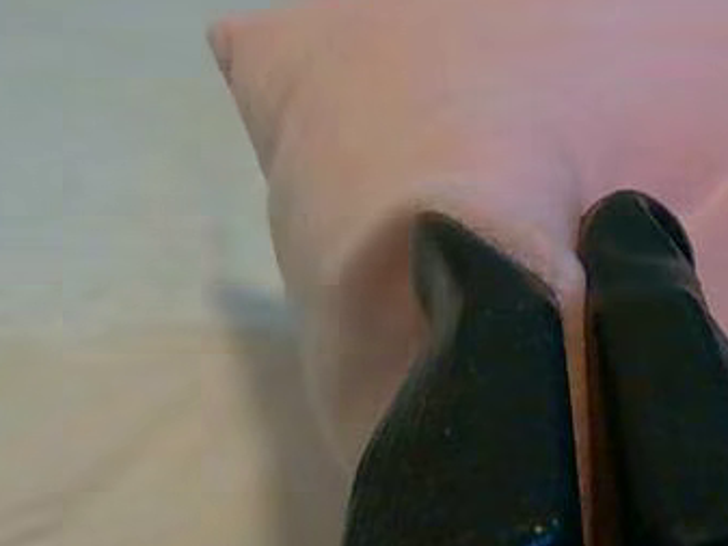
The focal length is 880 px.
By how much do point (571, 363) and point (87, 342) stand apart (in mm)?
364

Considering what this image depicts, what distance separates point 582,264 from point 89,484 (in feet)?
1.01

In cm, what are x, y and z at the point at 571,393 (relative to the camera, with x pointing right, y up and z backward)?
(1.6, -0.9, -6.8)

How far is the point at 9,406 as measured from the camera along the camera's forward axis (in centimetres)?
37.6

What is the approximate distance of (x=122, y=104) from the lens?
0.59m

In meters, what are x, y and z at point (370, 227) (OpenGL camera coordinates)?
(0.001, 0.006, -0.110)

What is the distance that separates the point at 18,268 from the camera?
0.45 metres

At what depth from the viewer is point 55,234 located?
1.541ft

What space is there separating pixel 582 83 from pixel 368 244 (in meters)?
0.05

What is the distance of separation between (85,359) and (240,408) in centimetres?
7.1

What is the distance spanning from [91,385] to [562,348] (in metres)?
0.35

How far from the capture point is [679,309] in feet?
0.23

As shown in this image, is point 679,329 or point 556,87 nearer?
point 679,329

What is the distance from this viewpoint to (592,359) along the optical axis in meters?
0.07

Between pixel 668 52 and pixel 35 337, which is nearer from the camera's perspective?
pixel 668 52

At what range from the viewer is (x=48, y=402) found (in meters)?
0.38

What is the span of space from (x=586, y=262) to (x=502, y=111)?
4.8 cm

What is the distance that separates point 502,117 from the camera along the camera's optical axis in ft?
0.40

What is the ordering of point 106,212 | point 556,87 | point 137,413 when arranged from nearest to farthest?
point 556,87
point 137,413
point 106,212

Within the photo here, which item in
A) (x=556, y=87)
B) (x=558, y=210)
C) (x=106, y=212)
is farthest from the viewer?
(x=106, y=212)

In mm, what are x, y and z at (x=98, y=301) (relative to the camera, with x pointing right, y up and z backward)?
(-122, -12, -434)

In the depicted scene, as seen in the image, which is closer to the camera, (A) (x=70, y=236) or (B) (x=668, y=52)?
(B) (x=668, y=52)

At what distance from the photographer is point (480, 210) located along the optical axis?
93mm
